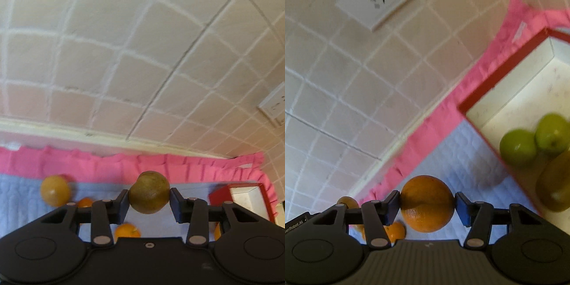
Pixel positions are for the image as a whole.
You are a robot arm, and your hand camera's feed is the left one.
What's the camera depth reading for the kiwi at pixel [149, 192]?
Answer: About 12.7 cm
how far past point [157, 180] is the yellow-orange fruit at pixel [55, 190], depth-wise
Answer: About 4.7 cm
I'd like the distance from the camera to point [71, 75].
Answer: About 17.9 cm
